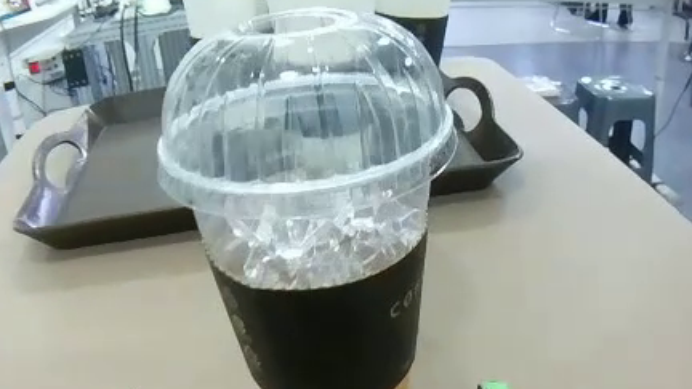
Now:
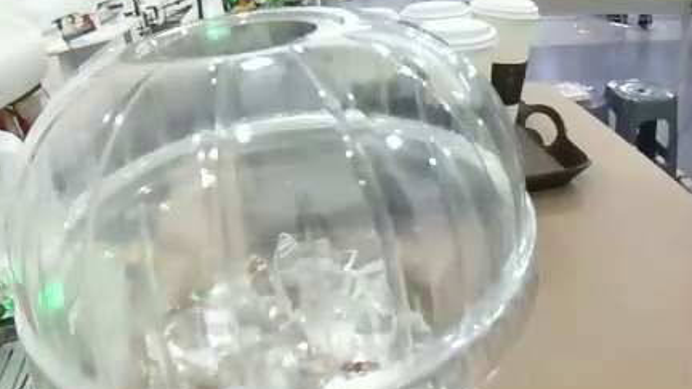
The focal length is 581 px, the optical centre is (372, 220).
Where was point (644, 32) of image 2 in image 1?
[624, 32]
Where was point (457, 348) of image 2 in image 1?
moved
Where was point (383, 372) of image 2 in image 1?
moved
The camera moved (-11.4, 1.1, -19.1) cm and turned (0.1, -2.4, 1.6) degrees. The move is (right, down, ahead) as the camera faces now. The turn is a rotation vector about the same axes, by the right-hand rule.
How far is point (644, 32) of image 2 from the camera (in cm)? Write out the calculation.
In image 1: (624, 32)
Lens distortion: too large to triangulate
Depth by eye: about 446.9 cm
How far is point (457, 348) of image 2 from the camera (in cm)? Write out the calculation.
In image 1: it moved, so can't triangulate
Depth by eye: about 8.3 cm
